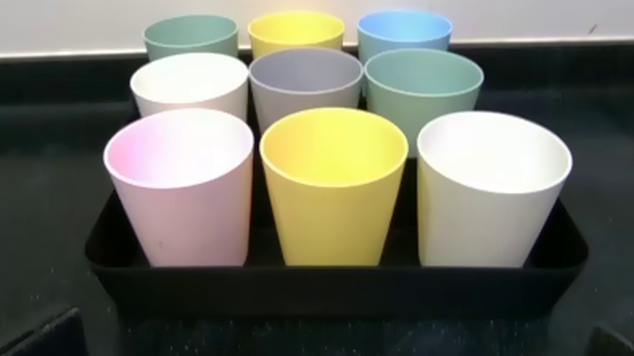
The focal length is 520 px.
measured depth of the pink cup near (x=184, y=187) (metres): 0.238
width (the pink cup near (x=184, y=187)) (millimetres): 66
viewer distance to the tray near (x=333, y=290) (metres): 0.276
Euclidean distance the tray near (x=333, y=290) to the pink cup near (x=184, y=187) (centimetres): 9.7
